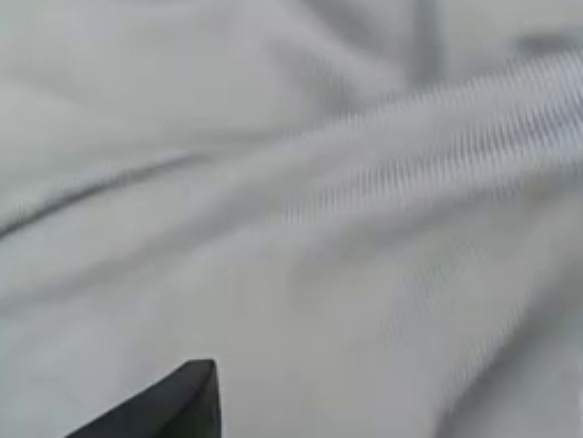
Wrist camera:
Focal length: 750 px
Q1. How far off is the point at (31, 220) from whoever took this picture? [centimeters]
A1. Measured from the camera, the point at (31, 220) is 18.1 cm away.

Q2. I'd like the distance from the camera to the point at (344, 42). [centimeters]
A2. The point at (344, 42) appears at a camera distance of 17.9 cm.

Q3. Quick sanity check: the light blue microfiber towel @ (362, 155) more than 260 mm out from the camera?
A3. No

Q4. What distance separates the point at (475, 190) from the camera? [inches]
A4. The distance between the lens and the point at (475, 190) is 5.7 in.

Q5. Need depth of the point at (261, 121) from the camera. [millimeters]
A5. The depth of the point at (261, 121) is 178 mm.

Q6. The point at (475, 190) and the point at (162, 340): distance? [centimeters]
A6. Measured point to point, the point at (475, 190) and the point at (162, 340) are 7.3 cm apart.

